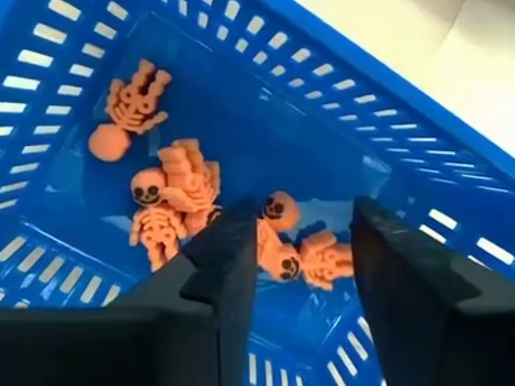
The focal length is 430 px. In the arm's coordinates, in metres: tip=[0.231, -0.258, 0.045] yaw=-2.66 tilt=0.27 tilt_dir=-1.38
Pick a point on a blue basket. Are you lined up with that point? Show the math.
Blue basket: pixel (1, 210)
Spot straight below the gripper: (290, 185)
Offset right in the picture ≈ -0.093 m
Offset up in the picture ≈ -0.003 m
Picture right, in the arm's axes = (cos(yaw), sin(yaw)) = (cos(-2.66), sin(-2.66)) = (-0.886, -0.463)
Picture up, in the arm's axes = (-sin(yaw), cos(yaw)) = (0.463, -0.886)
Move = offset right · picture right + offset up · picture up = -0.093 · (-0.886, -0.463) + (-0.003) · (0.463, -0.886) = (0.081, 0.046) m
New position = tip + move = (0.231, -0.258) + (0.081, 0.046) = (0.312, -0.212) m
Distance to move = √(0.081² + 0.046²) = 0.093 m
Lined up (within 0.02 m)? 0.093 ≥ 0.02, so no
